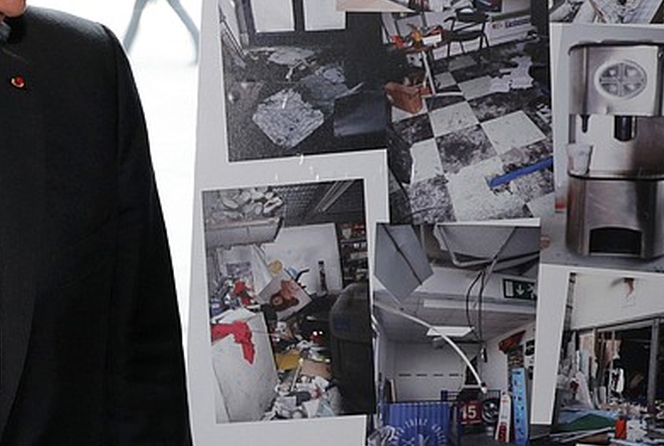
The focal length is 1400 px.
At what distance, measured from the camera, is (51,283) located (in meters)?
1.45

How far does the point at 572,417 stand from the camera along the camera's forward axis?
208 centimetres

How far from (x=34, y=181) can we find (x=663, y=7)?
957mm

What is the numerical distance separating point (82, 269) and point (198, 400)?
22.9 inches

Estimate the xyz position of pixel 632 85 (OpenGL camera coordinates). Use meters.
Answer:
(0.42, 0.19, -1.96)

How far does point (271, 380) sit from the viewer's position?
2033 millimetres

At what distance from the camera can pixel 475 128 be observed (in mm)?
1977

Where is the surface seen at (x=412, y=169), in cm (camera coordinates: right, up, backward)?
(11, 8, -199)

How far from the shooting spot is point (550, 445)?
6.85 ft

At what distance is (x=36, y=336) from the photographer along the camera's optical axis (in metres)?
1.45

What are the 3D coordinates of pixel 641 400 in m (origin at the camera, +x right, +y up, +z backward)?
(0.45, -0.26, -2.08)

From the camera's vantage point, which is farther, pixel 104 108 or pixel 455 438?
pixel 455 438

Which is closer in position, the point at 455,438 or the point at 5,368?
the point at 5,368

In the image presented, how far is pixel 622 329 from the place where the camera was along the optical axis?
206cm

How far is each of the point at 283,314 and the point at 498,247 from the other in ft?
1.06

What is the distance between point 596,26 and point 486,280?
0.39 metres

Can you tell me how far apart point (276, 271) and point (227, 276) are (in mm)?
71

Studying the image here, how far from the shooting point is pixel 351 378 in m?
2.04

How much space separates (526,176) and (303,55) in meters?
0.36

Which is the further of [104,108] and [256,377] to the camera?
[256,377]

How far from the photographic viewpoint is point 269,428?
6.71ft
